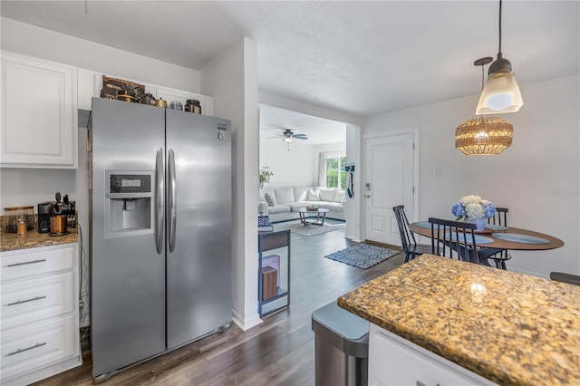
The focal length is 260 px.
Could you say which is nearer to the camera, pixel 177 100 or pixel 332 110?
pixel 177 100

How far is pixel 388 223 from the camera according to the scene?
15.6 ft

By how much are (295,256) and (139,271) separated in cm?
274

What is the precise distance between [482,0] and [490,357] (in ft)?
7.10

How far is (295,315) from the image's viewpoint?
2.42 meters

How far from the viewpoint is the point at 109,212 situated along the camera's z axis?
5.36 feet

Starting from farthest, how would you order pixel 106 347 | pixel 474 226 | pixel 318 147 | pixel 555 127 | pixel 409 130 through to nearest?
1. pixel 318 147
2. pixel 409 130
3. pixel 555 127
4. pixel 474 226
5. pixel 106 347

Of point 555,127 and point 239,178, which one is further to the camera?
point 555,127

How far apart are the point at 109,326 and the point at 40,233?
0.84 meters

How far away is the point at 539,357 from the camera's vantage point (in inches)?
22.5

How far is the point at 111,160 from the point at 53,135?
2.04 ft

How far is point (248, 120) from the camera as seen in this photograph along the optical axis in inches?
86.8

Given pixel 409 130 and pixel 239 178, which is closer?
pixel 239 178

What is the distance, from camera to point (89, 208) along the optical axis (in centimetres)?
202

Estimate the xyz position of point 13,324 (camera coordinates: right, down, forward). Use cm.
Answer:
(-160, 76, 150)

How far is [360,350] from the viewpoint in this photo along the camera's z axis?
104 centimetres

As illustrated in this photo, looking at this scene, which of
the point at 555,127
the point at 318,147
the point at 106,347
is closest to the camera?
the point at 106,347

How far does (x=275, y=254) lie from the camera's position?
264cm

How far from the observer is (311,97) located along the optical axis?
383 centimetres

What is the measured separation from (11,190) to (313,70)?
2.83m

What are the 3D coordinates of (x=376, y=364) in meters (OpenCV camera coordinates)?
(0.27, 0.53, 0.80)

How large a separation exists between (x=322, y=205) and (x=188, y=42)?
6.20 metres

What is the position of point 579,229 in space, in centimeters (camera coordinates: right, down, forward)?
(332, 42, 298)
